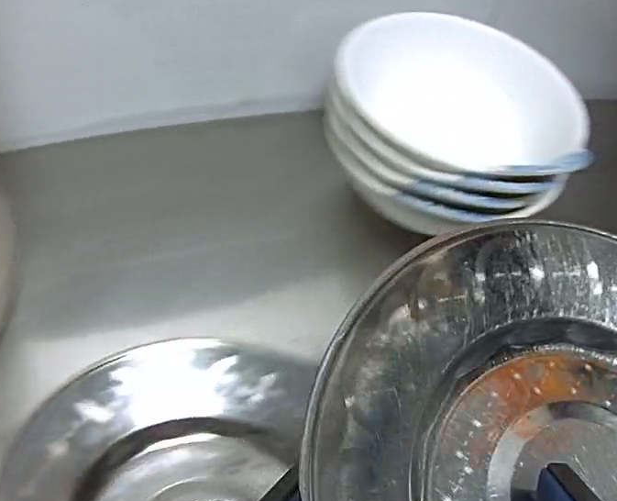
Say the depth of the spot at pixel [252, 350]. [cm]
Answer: 26.4
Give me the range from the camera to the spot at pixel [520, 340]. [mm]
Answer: 161
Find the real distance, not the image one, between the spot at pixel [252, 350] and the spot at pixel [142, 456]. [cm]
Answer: 5.9
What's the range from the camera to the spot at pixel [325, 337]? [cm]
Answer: 28.5
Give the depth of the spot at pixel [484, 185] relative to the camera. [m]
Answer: 0.252
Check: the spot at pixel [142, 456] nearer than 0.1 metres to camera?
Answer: No
